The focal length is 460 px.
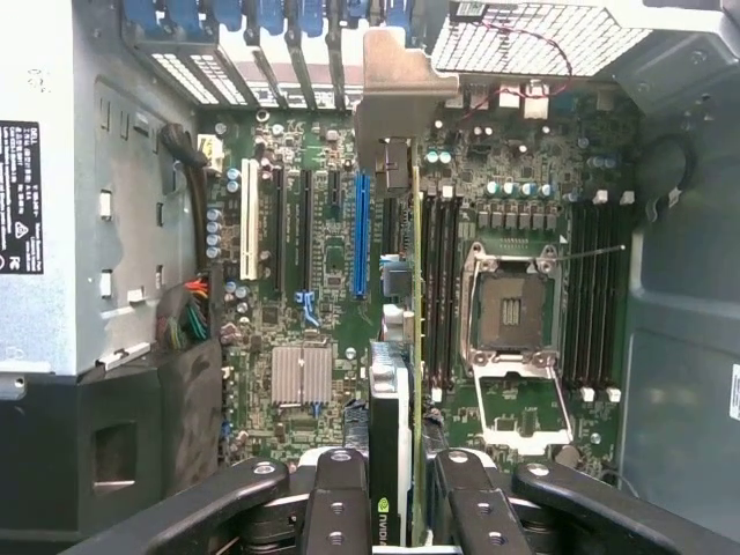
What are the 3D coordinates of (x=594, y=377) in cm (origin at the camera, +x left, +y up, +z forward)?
(-17.4, -7.3, 34.9)

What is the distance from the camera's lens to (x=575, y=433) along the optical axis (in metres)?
0.36

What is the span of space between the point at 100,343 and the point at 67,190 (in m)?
0.07

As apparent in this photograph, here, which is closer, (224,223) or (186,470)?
(186,470)

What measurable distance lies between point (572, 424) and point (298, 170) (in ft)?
0.95

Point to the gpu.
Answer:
(415, 348)

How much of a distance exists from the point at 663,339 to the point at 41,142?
0.38m

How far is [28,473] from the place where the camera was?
197mm

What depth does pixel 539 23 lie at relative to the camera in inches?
8.98

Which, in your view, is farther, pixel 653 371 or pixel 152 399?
pixel 653 371

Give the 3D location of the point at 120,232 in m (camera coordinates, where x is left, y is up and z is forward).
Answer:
(0.128, 0.026, 0.234)

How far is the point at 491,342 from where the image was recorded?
34.6 cm

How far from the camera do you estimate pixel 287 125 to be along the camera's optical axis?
0.34 metres

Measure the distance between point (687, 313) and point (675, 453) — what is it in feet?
0.30

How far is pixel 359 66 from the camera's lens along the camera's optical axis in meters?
0.25

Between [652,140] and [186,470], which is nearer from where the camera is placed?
[186,470]

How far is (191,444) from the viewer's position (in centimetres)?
26.9

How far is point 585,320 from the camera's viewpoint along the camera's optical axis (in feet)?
1.14
